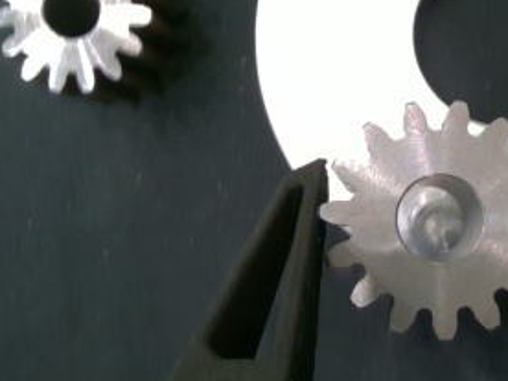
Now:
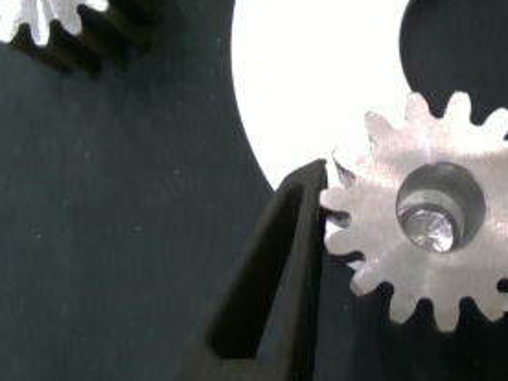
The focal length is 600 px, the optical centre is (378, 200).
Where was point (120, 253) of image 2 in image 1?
[178, 262]
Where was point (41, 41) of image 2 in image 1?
[87, 87]
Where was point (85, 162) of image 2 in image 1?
[138, 184]
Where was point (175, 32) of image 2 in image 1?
[204, 55]
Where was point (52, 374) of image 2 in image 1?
[133, 370]
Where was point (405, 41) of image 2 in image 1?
[419, 34]
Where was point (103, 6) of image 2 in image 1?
[138, 49]
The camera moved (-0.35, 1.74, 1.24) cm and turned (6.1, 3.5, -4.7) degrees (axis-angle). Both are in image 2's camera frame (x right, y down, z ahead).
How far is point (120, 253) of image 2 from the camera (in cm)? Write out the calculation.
Same point in image 1: (178, 262)
Lens distortion: small
Corrected for the turn = (178, 262) rotated by (-6.1, -3.5, 4.7) degrees = (126, 311)
Disparity in y = 311 - 253 = 58 px
Pixels from centre = 311 - 200 = 111 px
Depth = (focal length · move down - pixels from centre · move ahead) / disparity = (600 · 1.74 - 111 · 1.24) / 58 = (1044 - 137.64) / 58 = 906.36 / 58 = 15.6 cm
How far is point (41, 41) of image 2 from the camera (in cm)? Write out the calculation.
Same point in image 1: (87, 87)
Lens distortion: small
Corrected for the turn = (87, 87) rotated by (-6.1, -3.5, 4.7) degrees = (54, 124)
Disparity in y = 124 - 41 = 83 px
Pixels from centre = 124 - 200 = -76 px
Depth = (focal length · move down - pixels from centre · move ahead) / disparity = (600 · 1.74 - (-76) · 1.24) / 83 = (1044 - (-94.24)) / 83 = 1138.24 / 83 = 13.7 cm
